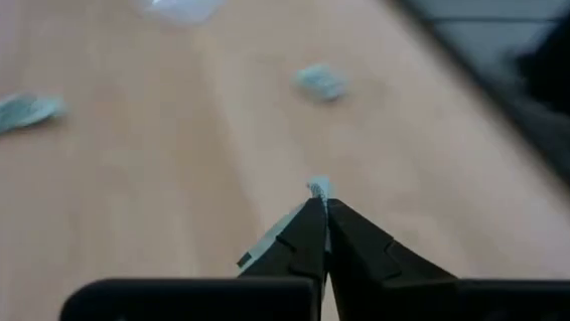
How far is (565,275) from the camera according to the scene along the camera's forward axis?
261 millimetres

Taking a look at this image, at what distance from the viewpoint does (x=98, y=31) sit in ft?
0.988

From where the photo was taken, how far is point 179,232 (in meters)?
0.211

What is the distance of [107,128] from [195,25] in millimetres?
156

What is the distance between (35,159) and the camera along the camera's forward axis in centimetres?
21.8

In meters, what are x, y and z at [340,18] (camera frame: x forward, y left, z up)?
(0.416, -0.073, 0.184)

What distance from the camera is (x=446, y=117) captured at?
34.7cm

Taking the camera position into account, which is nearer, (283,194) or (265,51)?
(283,194)

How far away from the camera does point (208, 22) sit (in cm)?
34.7

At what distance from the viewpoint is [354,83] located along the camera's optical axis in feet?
1.130

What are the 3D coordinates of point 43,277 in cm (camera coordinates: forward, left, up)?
(18.1, 13.3, -6.5)

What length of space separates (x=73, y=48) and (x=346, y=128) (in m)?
0.252

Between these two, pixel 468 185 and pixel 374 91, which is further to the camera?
pixel 374 91

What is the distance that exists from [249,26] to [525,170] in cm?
32.9

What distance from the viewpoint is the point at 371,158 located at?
28.8cm

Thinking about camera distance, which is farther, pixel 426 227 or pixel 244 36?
pixel 244 36

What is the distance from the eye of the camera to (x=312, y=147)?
0.918ft

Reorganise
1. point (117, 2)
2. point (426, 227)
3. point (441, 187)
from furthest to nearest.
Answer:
point (117, 2) → point (441, 187) → point (426, 227)

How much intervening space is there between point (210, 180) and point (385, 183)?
144 millimetres

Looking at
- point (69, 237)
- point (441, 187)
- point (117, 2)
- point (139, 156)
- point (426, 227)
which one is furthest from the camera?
point (117, 2)

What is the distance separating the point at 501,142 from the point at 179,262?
34.0 centimetres

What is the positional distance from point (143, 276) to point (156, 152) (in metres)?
0.090

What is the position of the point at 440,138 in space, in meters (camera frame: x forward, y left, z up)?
(0.324, -0.157, 0.022)
